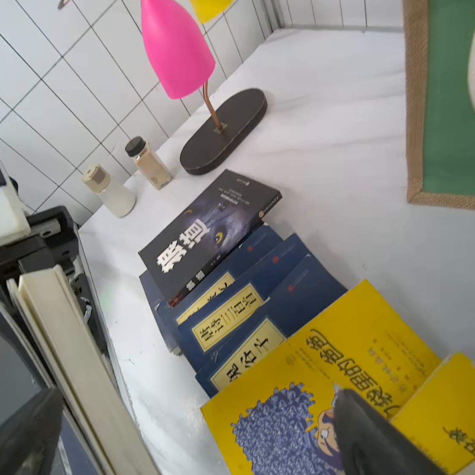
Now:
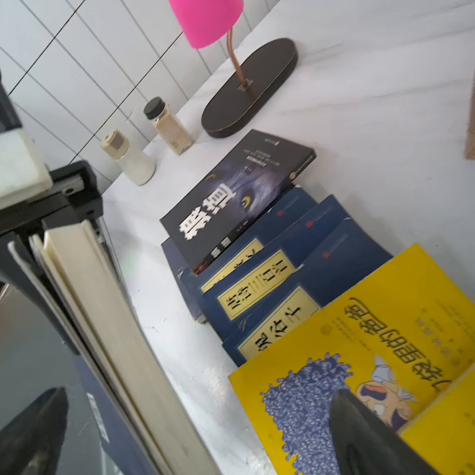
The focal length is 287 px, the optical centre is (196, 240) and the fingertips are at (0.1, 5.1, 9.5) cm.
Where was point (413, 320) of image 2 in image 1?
[366, 350]
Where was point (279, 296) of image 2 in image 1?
[249, 328]
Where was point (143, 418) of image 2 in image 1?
[101, 443]
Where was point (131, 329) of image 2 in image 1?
[95, 364]
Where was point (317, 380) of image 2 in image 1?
[283, 409]
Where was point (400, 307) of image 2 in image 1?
[355, 338]
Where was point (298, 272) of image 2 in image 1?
[266, 305]
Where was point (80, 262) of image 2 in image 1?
[51, 304]
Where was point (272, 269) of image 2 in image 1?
[242, 301]
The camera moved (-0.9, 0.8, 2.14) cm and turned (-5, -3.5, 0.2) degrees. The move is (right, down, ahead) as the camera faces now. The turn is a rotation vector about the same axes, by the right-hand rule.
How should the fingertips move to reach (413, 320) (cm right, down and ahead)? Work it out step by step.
In image 1: (366, 350)
Lens distortion: small
With the camera's turn undone = (366, 350) rotated by (5, 3.5, -0.2) degrees = (385, 325)
Parallax in x = 385 - 413 = -28 px
Pixels from centre = 385 - 196 = 189 px
Depth = (focal length * move right - pixels from centre * move ahead) / parallax = (287 * (-0.9) - 189 * 2.14) / (-28) = (-258.3 - 404.46) / (-28) = -662.76 / (-28) = 23.7 cm
Right of the camera: about 18.0 cm
Down from the camera: about 6.1 cm
Offset = (right, down, depth) - fingertips = (18.0, 6.1, 23.7) - (0.1, 5.1, 9.5) = (17.9, 1.0, 14.2) cm
Between the fingers? no
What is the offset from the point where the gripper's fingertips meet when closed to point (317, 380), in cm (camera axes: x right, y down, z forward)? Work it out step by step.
In image 1: (283, 409)
Lens distortion: small
With the camera's turn undone = (283, 409) rotated by (5, 3.5, -0.2) degrees = (299, 379)
Parallax in x = 299 - 317 = -18 px
Pixels from centre = 299 - 196 = 103 px
Depth = (focal length * move right - pixels from centre * move ahead) / parallax = (287 * (-0.9) - 103 * 2.14) / (-18) = (-258.3 - 220.42) / (-18) = -478.72 / (-18) = 26.6 cm
Right of the camera: about 11.2 cm
Down from the camera: about 12.1 cm
Offset = (right, down, depth) - fingertips = (11.2, 12.1, 26.6) - (0.1, 5.1, 9.5) = (11.1, 7.0, 17.1) cm
Between the fingers? no
